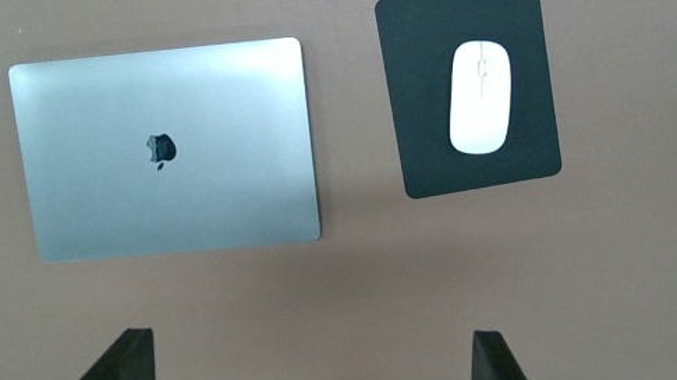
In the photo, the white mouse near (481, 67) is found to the right of the gripper.
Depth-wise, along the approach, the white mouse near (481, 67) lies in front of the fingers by 15 inches.
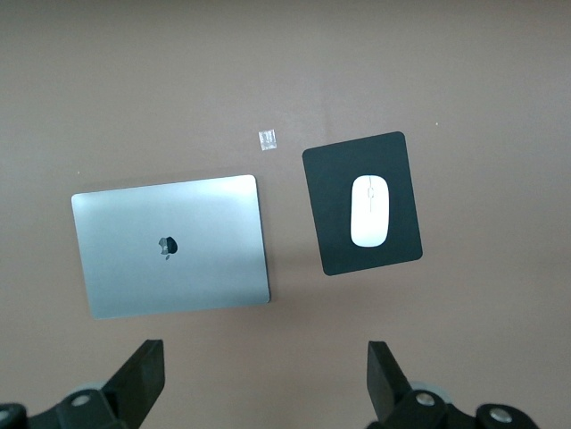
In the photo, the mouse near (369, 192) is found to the right of the gripper.
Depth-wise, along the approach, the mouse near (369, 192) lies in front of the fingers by 15 inches.
